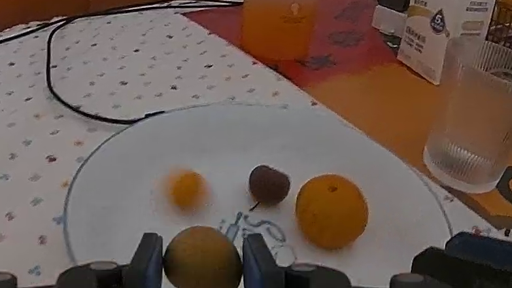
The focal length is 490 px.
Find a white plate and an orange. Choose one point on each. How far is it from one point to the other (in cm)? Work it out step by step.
White plate: at (114, 201), depth ~ 26.0 cm
Orange: at (329, 205), depth ~ 25.3 cm
Gap across the image ~ 11.6 cm
Depth gap = 26.0 - 25.3 = 0.7 cm
Total distance = sqrt(gap across the image**2 + depth gap**2) = sqrt(11.6**2 + 0.7**2) = 11.6 cm
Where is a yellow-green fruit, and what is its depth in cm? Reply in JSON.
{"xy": [202, 260], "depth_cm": 13.5}
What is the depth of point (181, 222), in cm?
27.4
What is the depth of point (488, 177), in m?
0.324
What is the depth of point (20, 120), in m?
0.360
